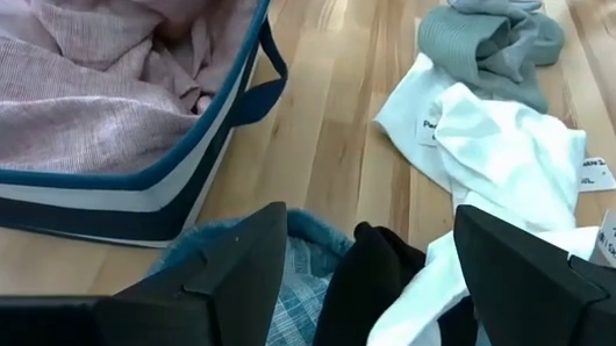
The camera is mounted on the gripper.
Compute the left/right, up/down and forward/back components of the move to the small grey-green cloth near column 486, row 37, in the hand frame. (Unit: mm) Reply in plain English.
147 millimetres to the right, 46 millimetres up and 323 millimetres forward, gripper frame.
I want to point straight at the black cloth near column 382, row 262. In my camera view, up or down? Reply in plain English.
I'd say down.
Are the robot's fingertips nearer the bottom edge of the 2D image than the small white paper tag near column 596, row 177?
Yes.
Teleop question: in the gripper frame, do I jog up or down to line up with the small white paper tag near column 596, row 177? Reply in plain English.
For pointing at the small white paper tag near column 596, row 177, the required vertical shift in the tool frame is down.
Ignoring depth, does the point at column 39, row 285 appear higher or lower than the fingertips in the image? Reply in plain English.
In the image, the point at column 39, row 285 appears lower than the fingertips.
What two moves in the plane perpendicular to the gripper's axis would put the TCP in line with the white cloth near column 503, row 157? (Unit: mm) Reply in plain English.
To center the white cloth near column 503, row 157 on the tool axis, the gripper moves 133 millimetres to the right and 50 millimetres down.
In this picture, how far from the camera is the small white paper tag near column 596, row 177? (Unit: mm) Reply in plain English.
It's about 366 millimetres away.
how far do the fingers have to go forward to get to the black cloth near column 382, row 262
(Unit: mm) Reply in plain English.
Roughly 67 millimetres.
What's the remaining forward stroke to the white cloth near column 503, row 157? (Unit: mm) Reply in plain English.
211 millimetres ahead.
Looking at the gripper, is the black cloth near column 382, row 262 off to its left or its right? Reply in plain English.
Right, that's it.
